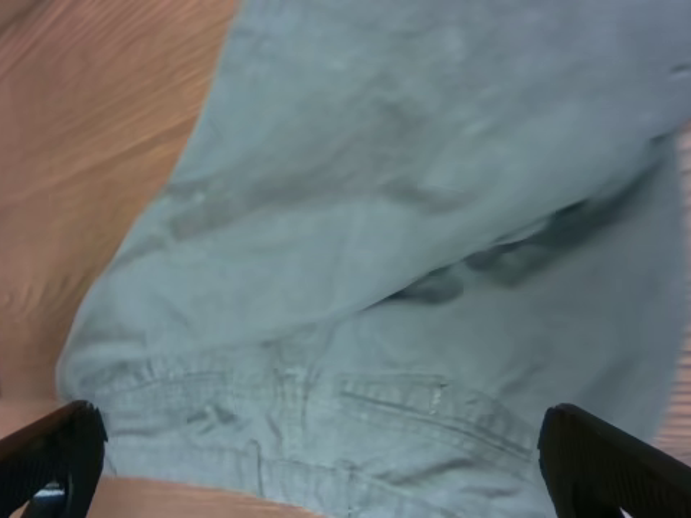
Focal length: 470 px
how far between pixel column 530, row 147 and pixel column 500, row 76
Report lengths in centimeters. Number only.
4.6

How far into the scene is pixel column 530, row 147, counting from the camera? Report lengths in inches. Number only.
11.0

